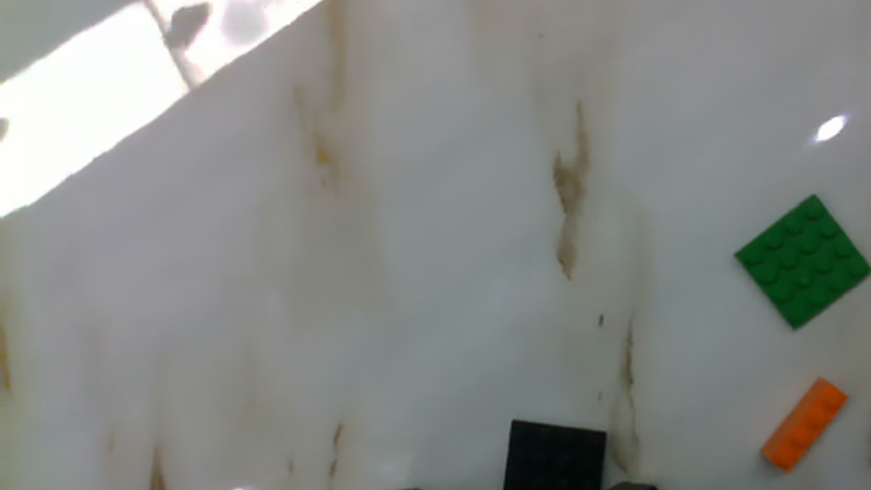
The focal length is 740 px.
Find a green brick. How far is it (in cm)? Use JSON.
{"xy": [804, 263], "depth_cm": 24.5}
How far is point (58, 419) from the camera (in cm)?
24.7
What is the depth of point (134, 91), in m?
0.241
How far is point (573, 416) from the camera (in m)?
0.251
